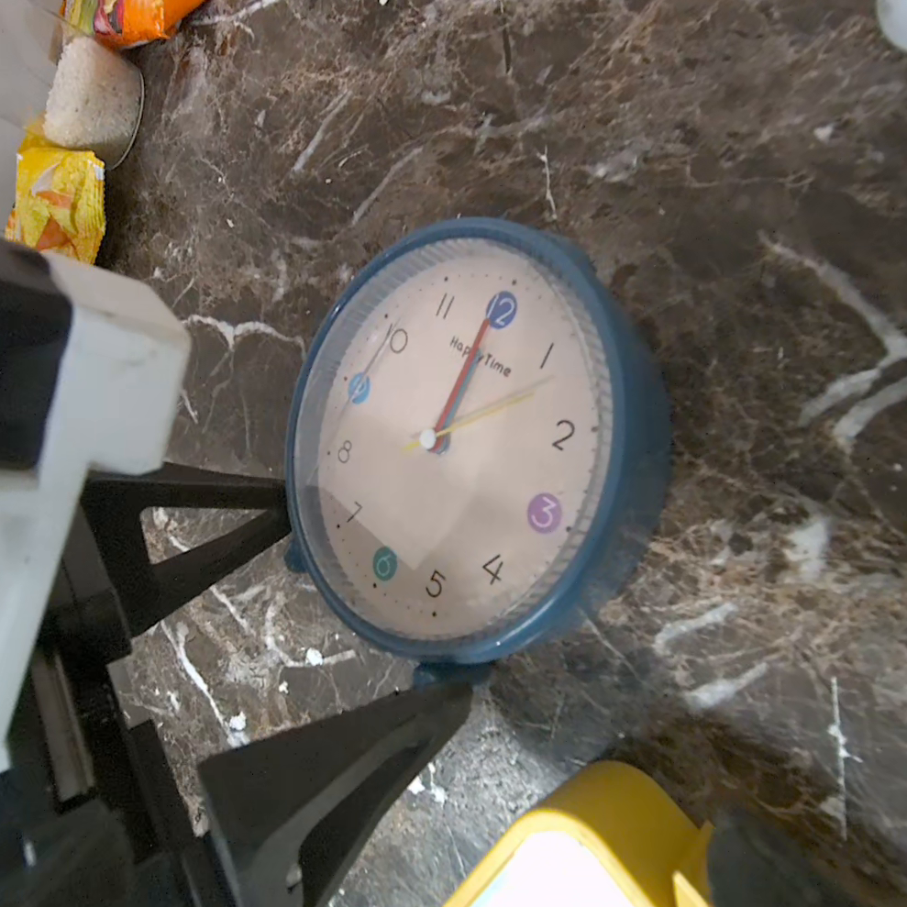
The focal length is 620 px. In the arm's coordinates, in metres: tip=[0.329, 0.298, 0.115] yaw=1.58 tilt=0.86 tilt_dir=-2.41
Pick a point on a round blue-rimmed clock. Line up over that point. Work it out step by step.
Round blue-rimmed clock: pixel (477, 459)
Where the gripper would land: (642, 729)
Gap right in the image: about -0.034 m
Gap up in the image: about 0.073 m
Image right, in the arm's axes = (cos(yaw), sin(yaw)) = (cos(1.58), sin(1.58)) = (-0.009, 1.000)
Image up, in the arm's axes = (-sin(yaw), cos(yaw)) = (-1.000, -0.009)
Move = gap right * image right + gap up * image up = -0.034 * (-0.009, 1.000) + 0.073 * (-1.000, -0.009) = (-0.073, -0.035) m
Target = tip + move = (0.329, 0.298) + (-0.073, -0.035) = (0.256, 0.263) m
Distance to move = sqrt((-0.073)^2 + (-0.035)^2) = 0.081 m
Already lined up (within 0.02 m)? 0.081 >= 0.02, so no
